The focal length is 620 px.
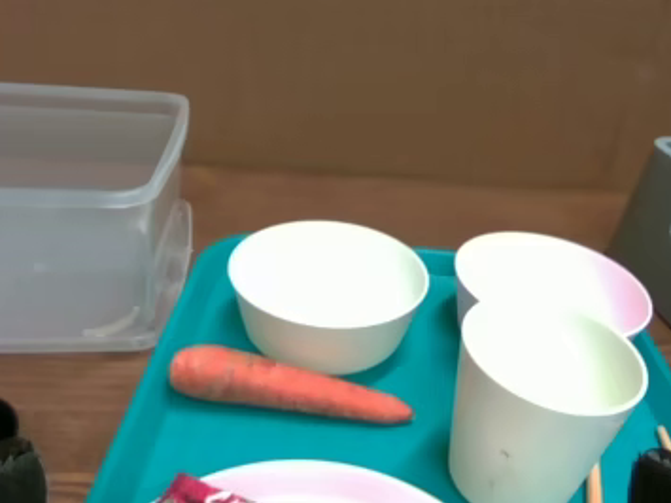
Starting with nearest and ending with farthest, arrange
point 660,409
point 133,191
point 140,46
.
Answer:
1. point 133,191
2. point 660,409
3. point 140,46

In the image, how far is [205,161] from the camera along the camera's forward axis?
24.07 inches

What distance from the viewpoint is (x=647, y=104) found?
0.602 meters

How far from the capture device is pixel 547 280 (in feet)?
1.416

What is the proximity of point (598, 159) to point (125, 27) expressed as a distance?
47.6 cm

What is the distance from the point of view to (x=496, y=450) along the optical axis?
0.254m

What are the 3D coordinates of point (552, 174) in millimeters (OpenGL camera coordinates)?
(225, 79, -636)

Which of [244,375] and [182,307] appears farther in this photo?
[182,307]

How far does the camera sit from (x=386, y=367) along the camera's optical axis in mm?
366

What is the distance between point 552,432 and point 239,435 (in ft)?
0.507

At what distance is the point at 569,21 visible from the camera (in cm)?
55.8

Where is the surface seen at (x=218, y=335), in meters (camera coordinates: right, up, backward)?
(-0.072, -0.052, -0.377)

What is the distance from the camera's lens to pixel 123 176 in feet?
1.509

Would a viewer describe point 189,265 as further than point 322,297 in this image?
Yes

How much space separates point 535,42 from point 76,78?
1.393 ft

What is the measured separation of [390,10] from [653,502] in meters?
0.522

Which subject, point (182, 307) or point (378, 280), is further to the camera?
point (378, 280)

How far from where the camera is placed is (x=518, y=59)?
0.573 metres

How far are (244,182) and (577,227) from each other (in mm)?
314

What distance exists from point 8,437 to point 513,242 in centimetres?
32.3

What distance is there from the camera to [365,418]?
1.044 ft

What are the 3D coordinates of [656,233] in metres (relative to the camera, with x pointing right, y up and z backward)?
(0.244, 0.014, -0.463)

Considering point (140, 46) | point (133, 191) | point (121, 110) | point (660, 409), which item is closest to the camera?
point (133, 191)
